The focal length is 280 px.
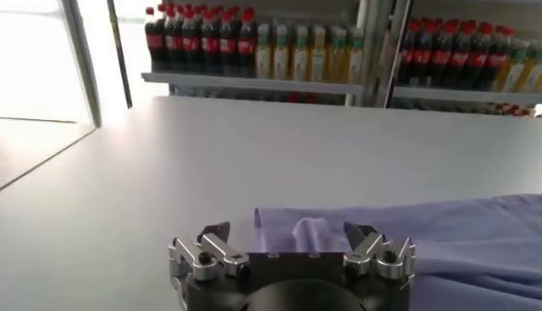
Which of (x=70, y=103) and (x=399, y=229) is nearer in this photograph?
(x=399, y=229)

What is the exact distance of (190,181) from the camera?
1.124ft

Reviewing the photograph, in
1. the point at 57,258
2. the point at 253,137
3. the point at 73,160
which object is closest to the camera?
the point at 57,258

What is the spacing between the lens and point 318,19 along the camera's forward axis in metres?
1.288

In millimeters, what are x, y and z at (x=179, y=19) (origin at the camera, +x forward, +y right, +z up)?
(1063, -349, 537)

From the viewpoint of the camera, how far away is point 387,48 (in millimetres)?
955

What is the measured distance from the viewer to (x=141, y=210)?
0.954ft

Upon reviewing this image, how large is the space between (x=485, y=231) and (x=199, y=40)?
3.545 feet

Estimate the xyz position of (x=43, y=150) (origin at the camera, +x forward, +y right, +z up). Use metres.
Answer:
(0.378, -0.311, 0.013)

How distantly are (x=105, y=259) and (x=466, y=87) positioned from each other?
133.8 cm

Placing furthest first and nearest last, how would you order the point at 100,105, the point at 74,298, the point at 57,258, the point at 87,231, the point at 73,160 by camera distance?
1. the point at 100,105
2. the point at 73,160
3. the point at 87,231
4. the point at 57,258
5. the point at 74,298

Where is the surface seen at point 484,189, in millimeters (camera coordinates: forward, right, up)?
(357, 276, -38)

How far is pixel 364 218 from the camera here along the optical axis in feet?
0.950

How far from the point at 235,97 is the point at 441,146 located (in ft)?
3.440

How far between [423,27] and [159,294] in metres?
1.258

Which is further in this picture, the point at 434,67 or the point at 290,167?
the point at 434,67

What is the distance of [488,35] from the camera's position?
3.390 feet

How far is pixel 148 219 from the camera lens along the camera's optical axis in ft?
0.919

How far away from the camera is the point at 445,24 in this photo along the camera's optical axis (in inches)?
44.14

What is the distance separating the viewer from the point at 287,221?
11.04 inches

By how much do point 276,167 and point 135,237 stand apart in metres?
0.192

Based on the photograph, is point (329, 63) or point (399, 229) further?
point (329, 63)

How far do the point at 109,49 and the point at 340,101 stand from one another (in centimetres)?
140.5
